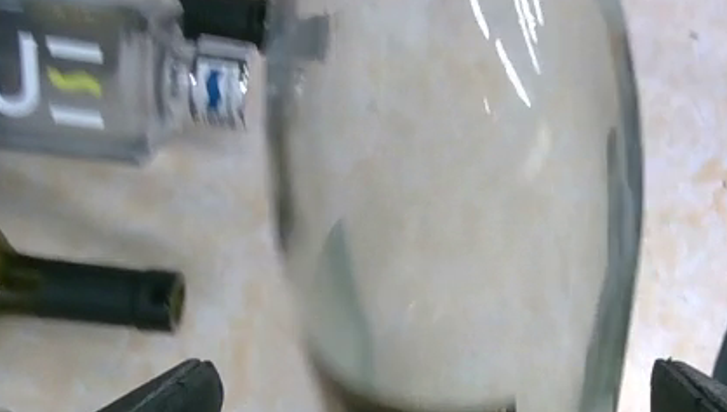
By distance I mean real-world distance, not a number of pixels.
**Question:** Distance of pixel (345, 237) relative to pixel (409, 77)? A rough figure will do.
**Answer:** Approx. 3 cm.

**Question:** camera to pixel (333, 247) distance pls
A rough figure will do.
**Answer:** Approx. 14 cm.

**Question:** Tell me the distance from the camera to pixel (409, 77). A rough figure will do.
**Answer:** Approx. 13 cm.

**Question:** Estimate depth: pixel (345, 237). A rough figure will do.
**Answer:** Approx. 14 cm.

